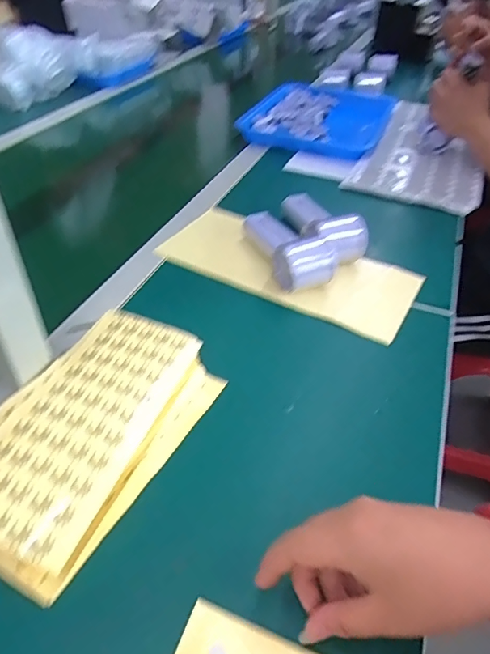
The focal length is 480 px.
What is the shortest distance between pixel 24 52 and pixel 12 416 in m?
0.966

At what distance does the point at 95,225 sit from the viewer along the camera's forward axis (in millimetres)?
1887

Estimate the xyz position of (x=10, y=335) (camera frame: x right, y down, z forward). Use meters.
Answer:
(-0.188, 0.007, 0.385)

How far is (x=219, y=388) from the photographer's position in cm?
45.0

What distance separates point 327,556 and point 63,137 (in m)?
1.164

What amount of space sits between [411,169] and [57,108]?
0.787 metres

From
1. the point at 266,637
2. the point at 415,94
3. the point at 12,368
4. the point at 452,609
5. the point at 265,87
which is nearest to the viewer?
the point at 452,609

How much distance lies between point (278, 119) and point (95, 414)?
0.777 meters

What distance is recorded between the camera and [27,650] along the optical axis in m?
0.340

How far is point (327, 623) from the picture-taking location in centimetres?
27.9

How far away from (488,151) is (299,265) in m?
0.465

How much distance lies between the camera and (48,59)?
102.8 cm

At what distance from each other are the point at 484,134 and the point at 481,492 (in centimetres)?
76.8

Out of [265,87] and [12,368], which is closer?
[12,368]

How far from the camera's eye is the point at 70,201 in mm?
1758

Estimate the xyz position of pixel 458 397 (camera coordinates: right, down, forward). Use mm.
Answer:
(632, 209, 1413)

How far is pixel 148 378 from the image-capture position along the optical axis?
413 mm

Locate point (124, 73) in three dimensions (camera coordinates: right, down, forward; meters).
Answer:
(-0.299, -0.631, 1.191)

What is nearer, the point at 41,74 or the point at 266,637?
the point at 266,637

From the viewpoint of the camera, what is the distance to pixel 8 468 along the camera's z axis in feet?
1.124

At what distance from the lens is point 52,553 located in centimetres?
31.2

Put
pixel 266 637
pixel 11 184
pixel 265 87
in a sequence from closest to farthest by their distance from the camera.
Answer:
pixel 266 637, pixel 11 184, pixel 265 87

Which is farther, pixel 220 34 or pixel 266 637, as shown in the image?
pixel 220 34
